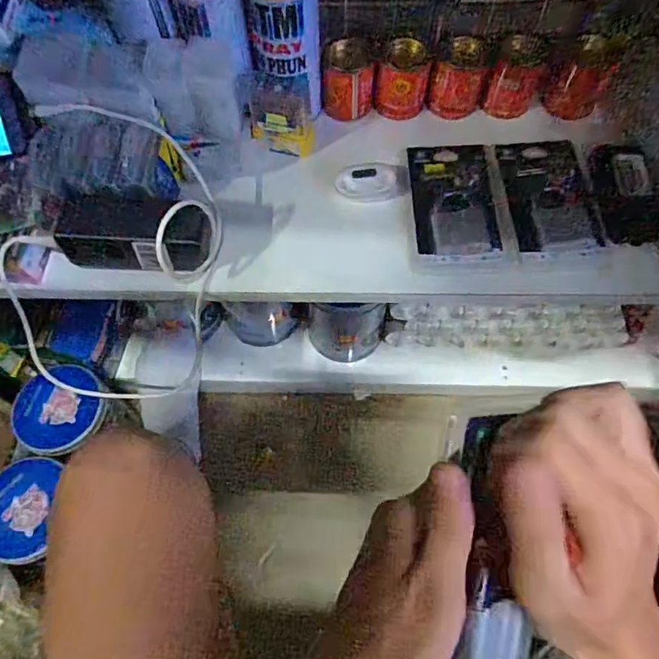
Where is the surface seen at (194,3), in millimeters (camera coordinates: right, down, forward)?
(-121, -294, 447)

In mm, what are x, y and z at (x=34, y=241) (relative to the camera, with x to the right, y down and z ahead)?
(-286, -85, 482)

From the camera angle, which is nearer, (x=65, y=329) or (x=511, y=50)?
(x=511, y=50)

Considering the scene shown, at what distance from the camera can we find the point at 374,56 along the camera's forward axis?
52.7cm

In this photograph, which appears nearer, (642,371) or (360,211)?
(360,211)

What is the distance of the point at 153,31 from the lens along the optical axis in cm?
45.6

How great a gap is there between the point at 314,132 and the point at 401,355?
0.36 metres

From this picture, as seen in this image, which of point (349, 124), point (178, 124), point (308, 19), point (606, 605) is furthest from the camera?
point (349, 124)

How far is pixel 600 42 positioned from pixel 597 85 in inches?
1.57

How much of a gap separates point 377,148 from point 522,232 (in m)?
0.17

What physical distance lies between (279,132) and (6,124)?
0.856 ft

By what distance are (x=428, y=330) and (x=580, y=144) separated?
302 mm

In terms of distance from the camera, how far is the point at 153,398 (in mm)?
726

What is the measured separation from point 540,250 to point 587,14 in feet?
0.80

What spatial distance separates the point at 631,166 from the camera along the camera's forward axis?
52.1 cm

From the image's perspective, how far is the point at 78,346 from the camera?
65.7cm

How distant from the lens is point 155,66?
47.4 cm

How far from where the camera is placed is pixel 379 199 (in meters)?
0.52

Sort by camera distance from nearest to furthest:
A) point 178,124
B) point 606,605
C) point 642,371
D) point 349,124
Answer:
point 606,605
point 178,124
point 349,124
point 642,371

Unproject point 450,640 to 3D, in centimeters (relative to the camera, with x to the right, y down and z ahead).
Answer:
(5.2, 13.4, 22.8)

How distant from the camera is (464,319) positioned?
2.321ft

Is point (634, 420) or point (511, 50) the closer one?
point (634, 420)

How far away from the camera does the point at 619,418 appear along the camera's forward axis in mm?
239
